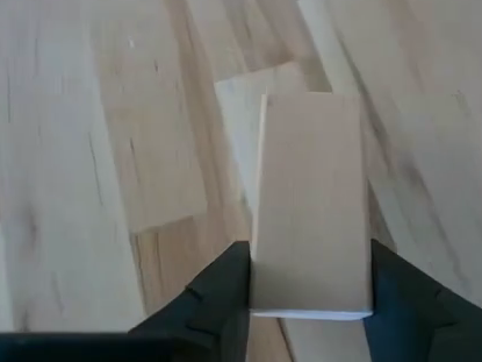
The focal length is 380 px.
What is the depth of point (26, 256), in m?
0.132
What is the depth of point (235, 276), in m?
0.081
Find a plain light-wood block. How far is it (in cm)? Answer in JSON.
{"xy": [310, 204], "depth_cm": 9.5}
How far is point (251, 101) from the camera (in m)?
0.147
